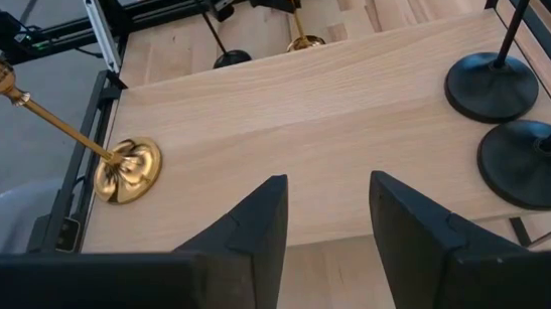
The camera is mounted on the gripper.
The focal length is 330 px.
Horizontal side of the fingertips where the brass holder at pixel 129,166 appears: left
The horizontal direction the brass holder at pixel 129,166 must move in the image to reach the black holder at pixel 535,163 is right.
